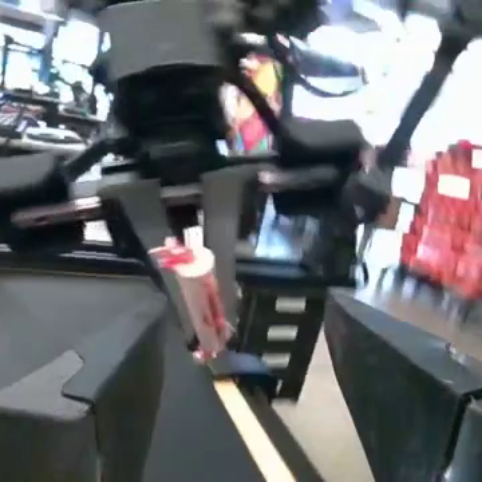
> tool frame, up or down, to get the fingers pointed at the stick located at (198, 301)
Down.
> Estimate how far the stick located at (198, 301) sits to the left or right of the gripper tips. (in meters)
Left by 0.013m.
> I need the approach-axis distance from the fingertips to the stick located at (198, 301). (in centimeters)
Approx. 5.2cm.
